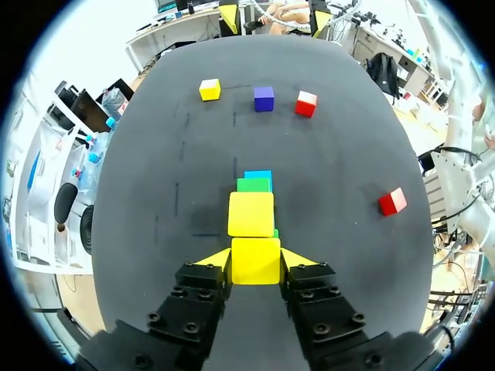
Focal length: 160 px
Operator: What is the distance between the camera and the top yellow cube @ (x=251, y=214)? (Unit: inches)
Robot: 4.2
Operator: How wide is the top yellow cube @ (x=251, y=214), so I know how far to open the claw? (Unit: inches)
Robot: 1.2
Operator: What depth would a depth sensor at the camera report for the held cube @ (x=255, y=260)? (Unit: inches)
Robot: 3.9
